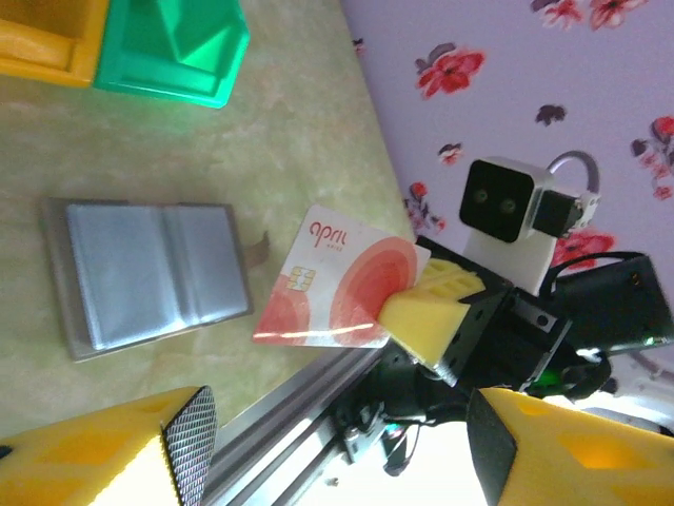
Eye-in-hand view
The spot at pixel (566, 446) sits 6.5cm from the camera.
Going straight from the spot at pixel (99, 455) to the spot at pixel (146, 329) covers 24.0cm.
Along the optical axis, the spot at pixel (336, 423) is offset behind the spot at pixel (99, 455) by 37.4cm.
